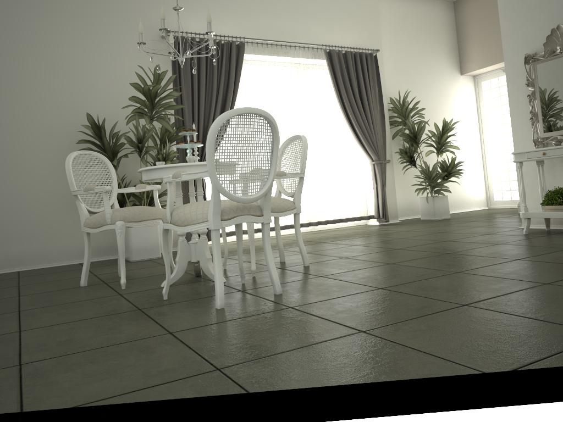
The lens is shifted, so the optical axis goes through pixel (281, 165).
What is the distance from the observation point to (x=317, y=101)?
6.93 meters

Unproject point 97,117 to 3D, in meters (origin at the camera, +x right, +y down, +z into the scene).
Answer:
(-2.12, -0.54, 5.57)

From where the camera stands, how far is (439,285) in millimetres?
2686

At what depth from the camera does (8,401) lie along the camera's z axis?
151cm

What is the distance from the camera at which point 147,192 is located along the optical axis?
17.7 feet

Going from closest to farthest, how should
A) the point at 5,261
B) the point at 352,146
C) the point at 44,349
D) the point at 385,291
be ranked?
1. the point at 44,349
2. the point at 385,291
3. the point at 5,261
4. the point at 352,146

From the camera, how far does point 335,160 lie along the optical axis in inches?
276

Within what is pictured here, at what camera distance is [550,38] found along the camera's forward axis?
4883mm

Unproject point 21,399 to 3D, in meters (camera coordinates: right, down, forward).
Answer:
(-0.81, 0.73, 1.51)

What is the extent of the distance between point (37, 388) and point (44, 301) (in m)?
1.73

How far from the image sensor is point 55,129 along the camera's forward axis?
5.35 meters

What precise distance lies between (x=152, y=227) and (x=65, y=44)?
2305mm

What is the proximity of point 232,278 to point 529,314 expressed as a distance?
80.4 inches

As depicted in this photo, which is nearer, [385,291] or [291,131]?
[385,291]

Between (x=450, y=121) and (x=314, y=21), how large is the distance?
105 inches

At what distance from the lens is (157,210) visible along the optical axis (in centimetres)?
378

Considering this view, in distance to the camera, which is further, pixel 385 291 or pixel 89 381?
pixel 385 291

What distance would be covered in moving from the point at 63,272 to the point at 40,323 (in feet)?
7.40

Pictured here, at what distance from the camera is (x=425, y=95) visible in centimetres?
851

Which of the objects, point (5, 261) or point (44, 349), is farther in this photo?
point (5, 261)

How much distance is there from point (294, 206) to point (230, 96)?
8.81 ft

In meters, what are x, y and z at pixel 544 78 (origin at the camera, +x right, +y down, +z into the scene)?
(2.66, -0.88, 4.93)

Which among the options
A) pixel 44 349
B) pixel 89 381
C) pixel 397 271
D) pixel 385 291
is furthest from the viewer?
pixel 397 271
